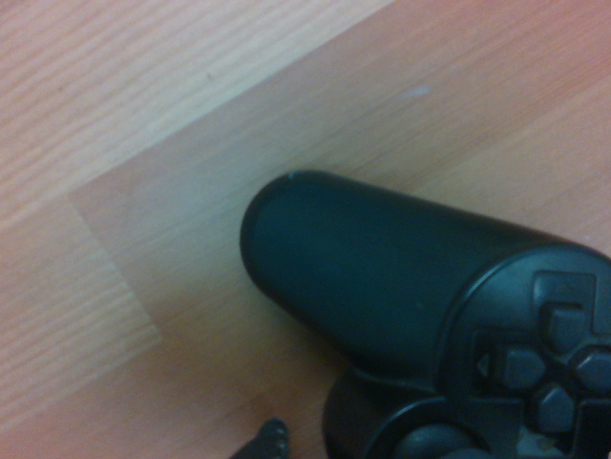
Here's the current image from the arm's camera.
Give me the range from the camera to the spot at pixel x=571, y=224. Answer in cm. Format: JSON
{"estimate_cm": 14.6}

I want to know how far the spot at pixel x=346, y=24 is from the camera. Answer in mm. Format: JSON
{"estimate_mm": 137}

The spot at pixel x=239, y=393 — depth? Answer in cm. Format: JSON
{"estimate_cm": 14.2}

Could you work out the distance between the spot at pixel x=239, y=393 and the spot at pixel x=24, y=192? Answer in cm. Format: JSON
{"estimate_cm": 6.9}

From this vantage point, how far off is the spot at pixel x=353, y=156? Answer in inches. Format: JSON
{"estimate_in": 5.5}

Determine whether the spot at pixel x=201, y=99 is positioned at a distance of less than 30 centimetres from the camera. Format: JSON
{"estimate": true}

